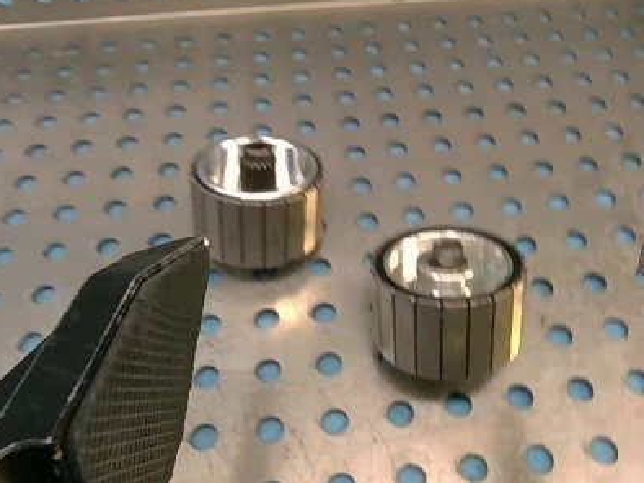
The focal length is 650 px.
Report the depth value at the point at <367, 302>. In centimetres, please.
17.8cm.

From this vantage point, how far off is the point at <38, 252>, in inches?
7.6in.

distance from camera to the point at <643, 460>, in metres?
0.148m.

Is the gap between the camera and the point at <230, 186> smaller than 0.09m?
No.

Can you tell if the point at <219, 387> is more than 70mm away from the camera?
Yes.

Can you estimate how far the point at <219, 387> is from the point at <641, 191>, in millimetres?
145mm.

